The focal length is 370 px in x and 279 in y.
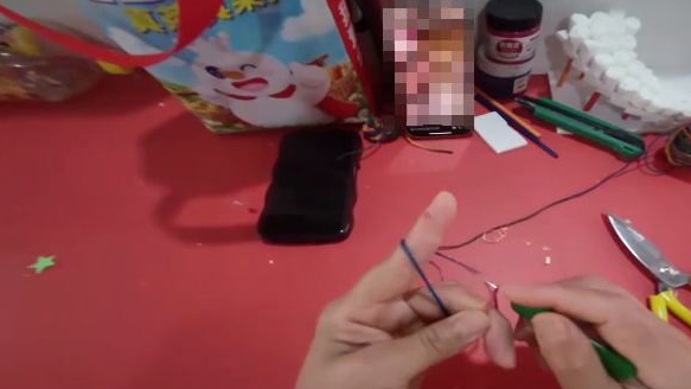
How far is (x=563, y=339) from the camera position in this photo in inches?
4.76

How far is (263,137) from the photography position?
0.473 metres

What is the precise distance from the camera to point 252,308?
330mm

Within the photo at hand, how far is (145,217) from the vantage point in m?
0.434

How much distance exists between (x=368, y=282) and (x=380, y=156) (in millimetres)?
267

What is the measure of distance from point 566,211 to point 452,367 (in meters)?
0.209

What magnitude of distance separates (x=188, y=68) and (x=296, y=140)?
10.9 cm

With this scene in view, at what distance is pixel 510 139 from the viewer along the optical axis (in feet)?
1.256

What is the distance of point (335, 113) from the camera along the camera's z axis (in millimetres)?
422

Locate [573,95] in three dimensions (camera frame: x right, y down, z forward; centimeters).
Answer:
(25.4, -15.5, 39.6)

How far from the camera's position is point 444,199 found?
0.166m

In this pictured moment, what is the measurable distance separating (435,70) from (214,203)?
0.277m

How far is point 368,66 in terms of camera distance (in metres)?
0.403

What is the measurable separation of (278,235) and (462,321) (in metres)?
0.242

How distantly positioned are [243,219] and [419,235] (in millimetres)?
264

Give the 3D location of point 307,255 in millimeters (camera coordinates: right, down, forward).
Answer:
(-32, 72, 353)

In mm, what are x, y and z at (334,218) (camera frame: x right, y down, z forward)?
(-8, 30, 362)

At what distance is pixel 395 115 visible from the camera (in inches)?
15.59
